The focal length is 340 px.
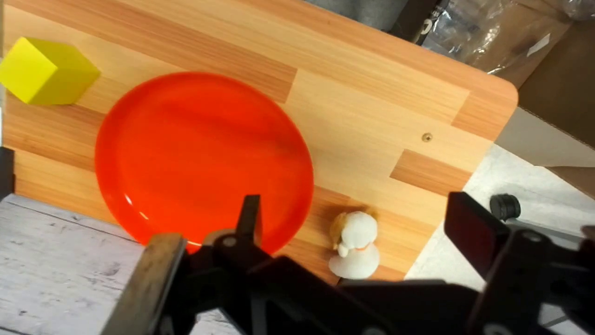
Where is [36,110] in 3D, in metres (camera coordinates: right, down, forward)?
(-0.225, -0.050, 0.294)

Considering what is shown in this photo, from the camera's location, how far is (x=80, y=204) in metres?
0.335

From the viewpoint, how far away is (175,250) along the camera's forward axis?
0.349 feet

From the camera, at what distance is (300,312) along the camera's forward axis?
0.078m

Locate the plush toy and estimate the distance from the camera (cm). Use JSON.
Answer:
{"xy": [357, 242], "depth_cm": 30.7}

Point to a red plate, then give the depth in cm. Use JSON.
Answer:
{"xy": [205, 158], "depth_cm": 30.7}

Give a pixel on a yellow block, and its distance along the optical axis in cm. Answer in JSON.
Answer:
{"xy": [49, 72], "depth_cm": 24.1}

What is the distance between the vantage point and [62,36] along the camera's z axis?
26.8 centimetres

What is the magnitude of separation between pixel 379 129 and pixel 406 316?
0.222 m

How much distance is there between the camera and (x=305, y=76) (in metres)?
0.273

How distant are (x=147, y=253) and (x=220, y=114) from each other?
0.654 ft

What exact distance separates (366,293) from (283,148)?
0.717 ft

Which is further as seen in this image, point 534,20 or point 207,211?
point 534,20

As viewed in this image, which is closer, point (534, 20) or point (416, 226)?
point (416, 226)

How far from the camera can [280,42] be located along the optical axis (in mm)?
262

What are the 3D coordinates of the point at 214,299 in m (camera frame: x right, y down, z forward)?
(-0.028, 0.044, 0.115)

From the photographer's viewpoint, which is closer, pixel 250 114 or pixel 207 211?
pixel 250 114

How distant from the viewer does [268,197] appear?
31.9 cm

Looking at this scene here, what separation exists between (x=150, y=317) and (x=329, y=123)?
0.230 m

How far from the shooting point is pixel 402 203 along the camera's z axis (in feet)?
1.051
